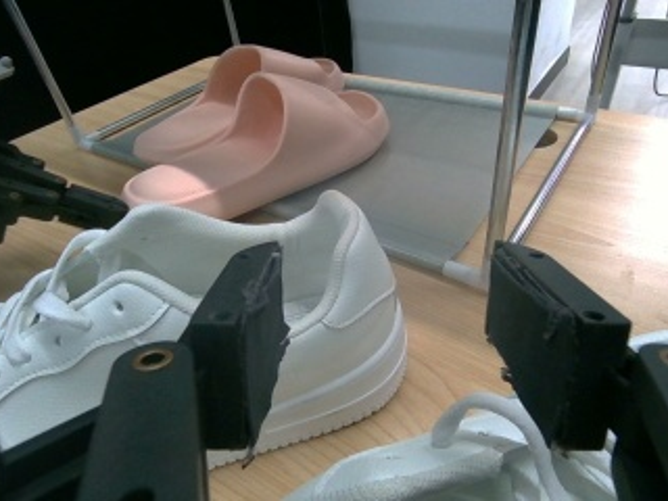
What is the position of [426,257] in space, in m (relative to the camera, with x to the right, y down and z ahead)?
(0.062, 0.005, 0.302)

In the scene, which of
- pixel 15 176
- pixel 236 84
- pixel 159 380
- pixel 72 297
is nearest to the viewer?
pixel 159 380

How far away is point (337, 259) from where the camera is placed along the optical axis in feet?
0.60

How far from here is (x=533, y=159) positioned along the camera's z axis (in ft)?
1.27

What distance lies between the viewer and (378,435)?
22.0 centimetres

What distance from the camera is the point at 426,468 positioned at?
0.353ft

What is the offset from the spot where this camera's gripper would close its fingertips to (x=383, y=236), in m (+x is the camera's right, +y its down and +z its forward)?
(0.024, -0.016, 0.220)

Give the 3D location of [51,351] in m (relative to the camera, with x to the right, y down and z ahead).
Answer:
(-0.110, 0.040, 0.180)

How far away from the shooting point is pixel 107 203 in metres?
0.32

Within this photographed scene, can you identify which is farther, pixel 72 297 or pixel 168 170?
pixel 168 170

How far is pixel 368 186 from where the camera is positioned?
15.14 inches

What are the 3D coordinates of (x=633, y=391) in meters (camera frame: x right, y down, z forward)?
(0.044, 0.021, 0.065)

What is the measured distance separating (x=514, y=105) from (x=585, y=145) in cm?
24.6

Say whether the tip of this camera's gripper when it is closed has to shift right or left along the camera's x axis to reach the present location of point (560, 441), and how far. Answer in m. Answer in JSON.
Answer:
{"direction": "right", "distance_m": 0.025}

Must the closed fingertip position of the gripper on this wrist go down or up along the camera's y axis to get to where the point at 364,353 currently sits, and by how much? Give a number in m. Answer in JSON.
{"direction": "down", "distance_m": 0.039}

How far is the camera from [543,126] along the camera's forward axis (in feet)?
1.40

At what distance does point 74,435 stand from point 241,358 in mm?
25

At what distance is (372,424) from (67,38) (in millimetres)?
1236

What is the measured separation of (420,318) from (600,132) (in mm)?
284

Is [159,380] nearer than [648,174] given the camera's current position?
Yes

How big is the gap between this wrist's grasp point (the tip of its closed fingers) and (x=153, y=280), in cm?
10.2

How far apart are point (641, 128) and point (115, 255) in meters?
0.45

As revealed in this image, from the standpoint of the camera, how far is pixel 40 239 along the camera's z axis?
390 mm

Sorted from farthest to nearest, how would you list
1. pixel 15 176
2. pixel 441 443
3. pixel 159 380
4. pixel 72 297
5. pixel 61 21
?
pixel 61 21
pixel 15 176
pixel 72 297
pixel 441 443
pixel 159 380

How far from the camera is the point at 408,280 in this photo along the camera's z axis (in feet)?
0.98

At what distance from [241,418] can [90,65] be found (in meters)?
1.32

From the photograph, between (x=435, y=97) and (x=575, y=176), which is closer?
(x=575, y=176)
